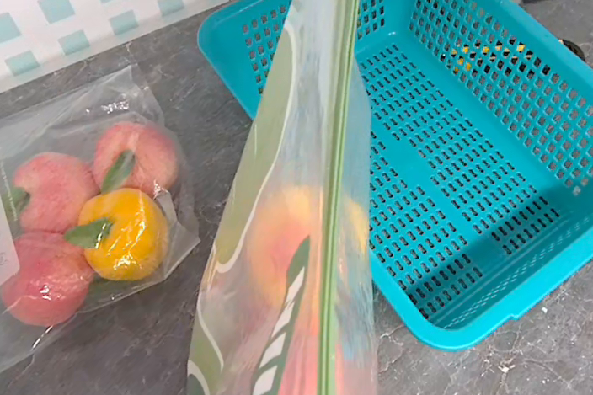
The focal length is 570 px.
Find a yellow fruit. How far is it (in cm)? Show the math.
Position in the image: (128, 255)
Opposite edges: (118, 188), (133, 280)
Size in pixels = √((133 − 118)² + (280 − 188)²) = 93 px
Real size ≈ 7.2 cm
Depth = focal length × real size / size in pixels = 570 × 7.2 / 93 = 44.1 cm
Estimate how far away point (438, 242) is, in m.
0.53
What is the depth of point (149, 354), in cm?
47.4
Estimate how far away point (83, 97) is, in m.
0.57
